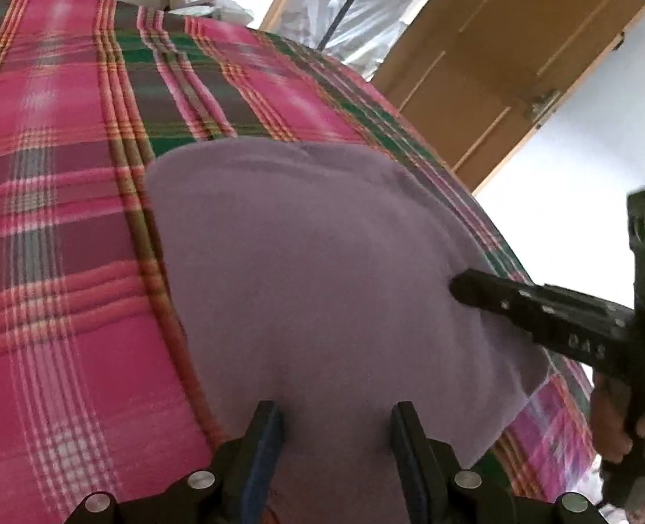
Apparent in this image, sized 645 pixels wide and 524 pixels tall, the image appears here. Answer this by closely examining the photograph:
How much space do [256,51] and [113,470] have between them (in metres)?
0.538

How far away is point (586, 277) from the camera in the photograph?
1177 mm

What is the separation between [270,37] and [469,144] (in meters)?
1.083

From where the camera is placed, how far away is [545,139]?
4.108 ft

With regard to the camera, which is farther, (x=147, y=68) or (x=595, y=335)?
(x=147, y=68)

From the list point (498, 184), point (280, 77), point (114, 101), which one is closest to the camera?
point (114, 101)

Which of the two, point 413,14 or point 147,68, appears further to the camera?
point 413,14

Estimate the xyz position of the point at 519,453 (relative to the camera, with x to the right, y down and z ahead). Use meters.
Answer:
(0.130, 0.122, 0.187)

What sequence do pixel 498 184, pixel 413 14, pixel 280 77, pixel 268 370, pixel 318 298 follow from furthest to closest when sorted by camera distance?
1. pixel 413 14
2. pixel 498 184
3. pixel 280 77
4. pixel 318 298
5. pixel 268 370

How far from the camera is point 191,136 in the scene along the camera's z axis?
0.816 ft

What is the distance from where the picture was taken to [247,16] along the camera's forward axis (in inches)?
40.62

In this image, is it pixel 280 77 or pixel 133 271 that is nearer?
pixel 133 271

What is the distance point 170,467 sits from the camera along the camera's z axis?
0.108 metres

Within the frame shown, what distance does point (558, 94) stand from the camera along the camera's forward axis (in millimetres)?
1013

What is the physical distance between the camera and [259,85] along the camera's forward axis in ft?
1.217

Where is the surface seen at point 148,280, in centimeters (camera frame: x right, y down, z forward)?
(-8.2, 0.6, 15.7)

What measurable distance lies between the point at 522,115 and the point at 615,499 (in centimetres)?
136.5

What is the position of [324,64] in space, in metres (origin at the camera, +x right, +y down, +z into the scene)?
(-0.001, -0.350, 0.568)

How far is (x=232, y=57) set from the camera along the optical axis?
407 millimetres

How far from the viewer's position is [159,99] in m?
0.267

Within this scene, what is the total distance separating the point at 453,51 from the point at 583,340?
173.4 cm

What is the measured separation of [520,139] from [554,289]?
1.214m

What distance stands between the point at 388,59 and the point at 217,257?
204.5 centimetres
